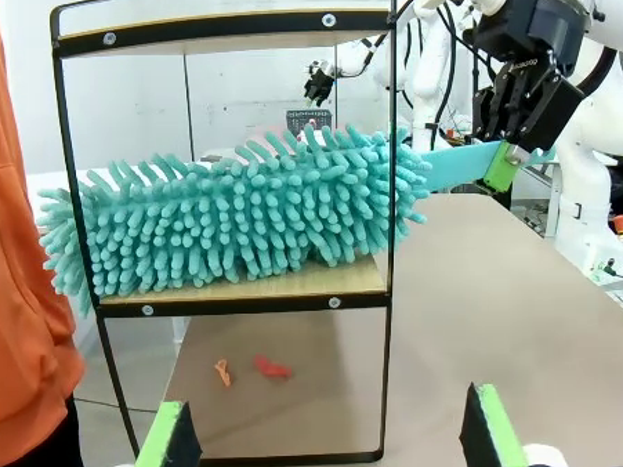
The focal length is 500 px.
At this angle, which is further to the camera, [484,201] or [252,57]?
[252,57]

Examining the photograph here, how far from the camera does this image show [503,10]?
0.35m

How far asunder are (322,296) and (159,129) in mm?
3291

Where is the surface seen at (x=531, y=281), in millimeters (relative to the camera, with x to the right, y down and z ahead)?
(328, 67, 693)

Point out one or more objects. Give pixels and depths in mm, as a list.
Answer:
- shelf [220, 300]: 326 mm
- counter [539, 317]: 595 mm
- duster [234, 214]: 317 mm

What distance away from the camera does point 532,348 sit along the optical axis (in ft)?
1.74

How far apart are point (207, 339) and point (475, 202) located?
72.3 centimetres

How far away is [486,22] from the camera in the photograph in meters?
0.37

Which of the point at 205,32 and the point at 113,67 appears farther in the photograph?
the point at 113,67

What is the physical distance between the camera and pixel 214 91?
333.5cm

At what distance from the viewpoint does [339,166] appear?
0.32 meters

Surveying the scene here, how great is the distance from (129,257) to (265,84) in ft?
10.52

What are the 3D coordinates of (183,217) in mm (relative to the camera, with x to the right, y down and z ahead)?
(-82, -11, 313)

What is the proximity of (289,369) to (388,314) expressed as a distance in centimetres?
19.8

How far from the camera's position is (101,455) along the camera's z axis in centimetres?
144.8

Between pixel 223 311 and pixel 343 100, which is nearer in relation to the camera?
pixel 223 311

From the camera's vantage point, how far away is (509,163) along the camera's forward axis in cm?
36.1

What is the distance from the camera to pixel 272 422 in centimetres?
43.6
